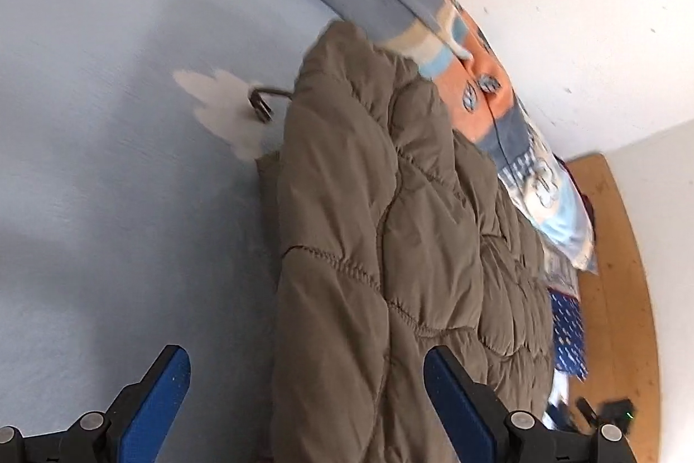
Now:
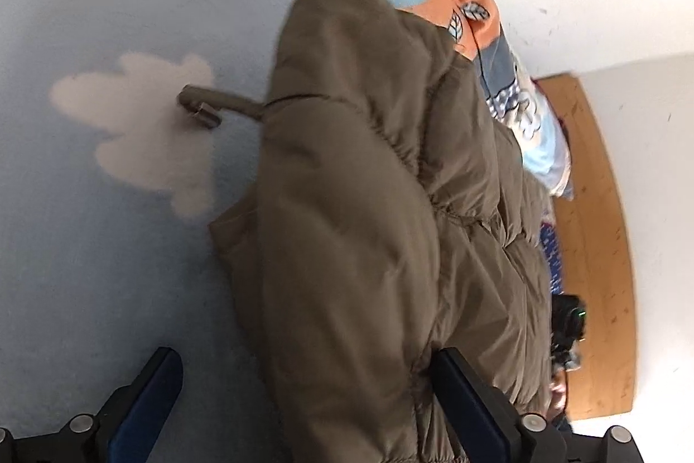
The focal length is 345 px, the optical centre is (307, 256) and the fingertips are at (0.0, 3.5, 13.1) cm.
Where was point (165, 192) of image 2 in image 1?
[229, 141]
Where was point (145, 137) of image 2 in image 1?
[222, 111]
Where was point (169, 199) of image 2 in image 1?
[231, 147]
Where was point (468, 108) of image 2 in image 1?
[425, 101]
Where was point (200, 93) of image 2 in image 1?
[259, 93]
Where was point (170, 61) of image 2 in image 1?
[243, 80]
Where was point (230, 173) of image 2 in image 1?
[271, 148]
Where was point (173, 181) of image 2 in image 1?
[235, 139]
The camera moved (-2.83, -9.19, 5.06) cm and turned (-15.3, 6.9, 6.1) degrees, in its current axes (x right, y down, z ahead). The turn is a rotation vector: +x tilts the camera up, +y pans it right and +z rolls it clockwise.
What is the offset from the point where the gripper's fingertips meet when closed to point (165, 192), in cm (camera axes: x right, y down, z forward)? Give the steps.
Match in image 1: (229, 141)
Lens distortion: small
With the camera's turn undone = (229, 141) rotated by (15.3, -6.9, -6.1) degrees = (149, 32)
Shift in y = 32 - 192 = -160 px
Pixels from centre = 32 - 256 = -224 px
Depth = (focal length * move down - pixels from centre * move ahead) / shift = (345 * (-9.19) - (-224) * 5.06) / (-160) = (-3170.55 - (-1133.44)) / (-160) = -2037.11 / (-160) = 12.7 cm
Right of the camera ~ -5.7 cm
Down from the camera ~ -2.5 cm
Offset = (right, down, depth) - fingertips = (-5.7, -2.5, 12.7) - (0.0, 3.5, 13.1) = (-5.7, -6.0, -0.4) cm
Between the fingers? no
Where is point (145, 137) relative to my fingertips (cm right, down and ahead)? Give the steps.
Match in image 1: (222, 111)
Lens distortion: noticeable, but triangulation still works here
With the camera's turn undone = (222, 111) rotated by (15.3, -6.9, -6.1) degrees = (133, -9)
Shift in y = -9 - 137 = -146 px
Pixels from centre = -9 - 256 = -265 px
Depth = (focal length * move down - pixels from centre * move ahead) / shift = (345 * (-9.19) - (-265) * 5.06) / (-146) = (-3170.55 - (-1340.9)) / (-146) = -1829.65 / (-146) = 12.5 cm
Right of the camera ~ -6.7 cm
Down from the camera ~ -4.9 cm
Offset = (right, down, depth) - fingertips = (-6.7, -4.9, 12.5) - (0.0, 3.5, 13.1) = (-6.7, -8.4, -0.6) cm
Between the fingers? no
